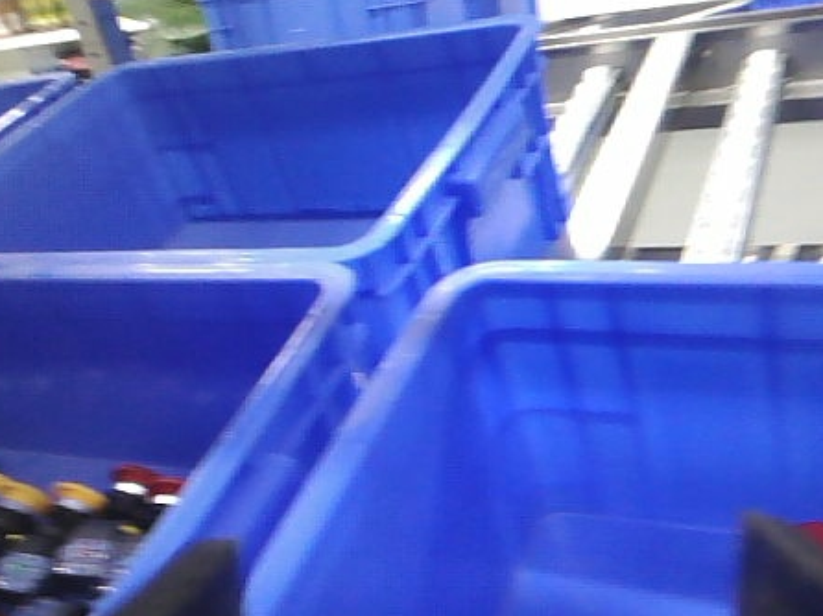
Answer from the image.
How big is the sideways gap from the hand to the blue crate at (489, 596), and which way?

That's 0.006 m to the right.

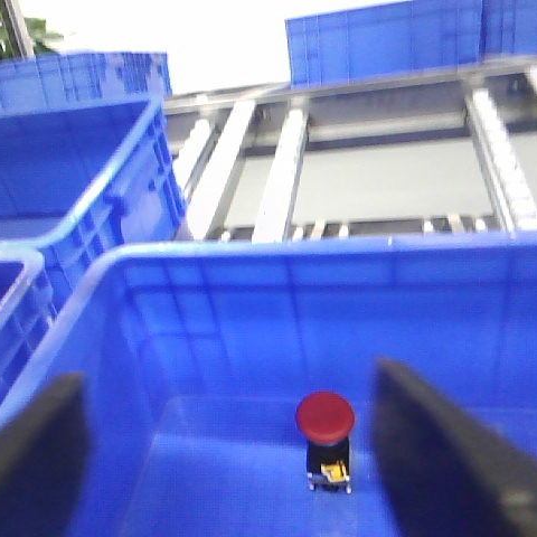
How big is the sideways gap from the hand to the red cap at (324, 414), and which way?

That's 0.067 m to the right.

